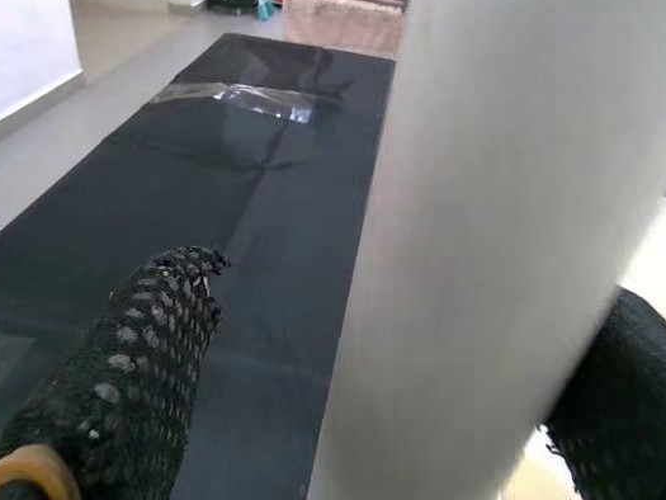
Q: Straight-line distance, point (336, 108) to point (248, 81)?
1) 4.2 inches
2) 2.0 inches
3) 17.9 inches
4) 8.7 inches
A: 1
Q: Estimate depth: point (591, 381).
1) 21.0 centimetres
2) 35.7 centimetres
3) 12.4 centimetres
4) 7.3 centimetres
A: 4
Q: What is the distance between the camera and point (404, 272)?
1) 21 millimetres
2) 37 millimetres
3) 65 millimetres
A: 3
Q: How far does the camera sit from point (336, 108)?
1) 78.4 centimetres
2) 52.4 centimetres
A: 2
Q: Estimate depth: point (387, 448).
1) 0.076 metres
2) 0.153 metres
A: 1
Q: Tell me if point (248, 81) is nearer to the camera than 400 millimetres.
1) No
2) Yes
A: 1
